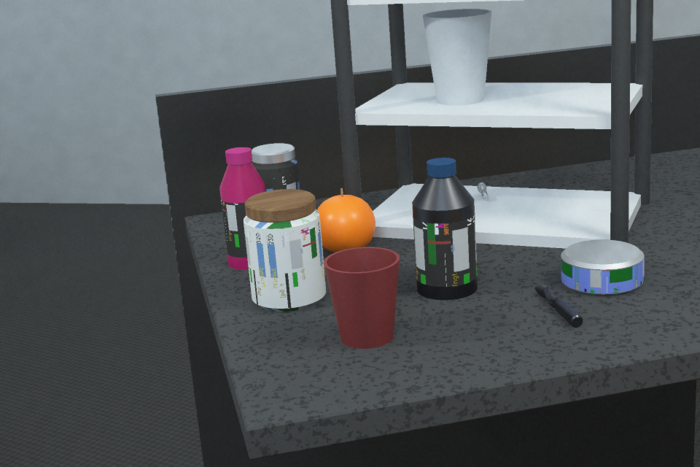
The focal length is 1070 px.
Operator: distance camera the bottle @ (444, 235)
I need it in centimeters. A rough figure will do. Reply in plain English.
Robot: The distance between the lens and the bottle @ (444, 235) is 109 centimeters.
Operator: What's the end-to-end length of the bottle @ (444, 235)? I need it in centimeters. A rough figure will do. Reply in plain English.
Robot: The longest visible dimension of the bottle @ (444, 235) is 15 centimeters.
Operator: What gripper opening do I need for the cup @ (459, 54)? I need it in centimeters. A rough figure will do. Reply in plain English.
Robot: The cup @ (459, 54) measures 7 centimeters across.
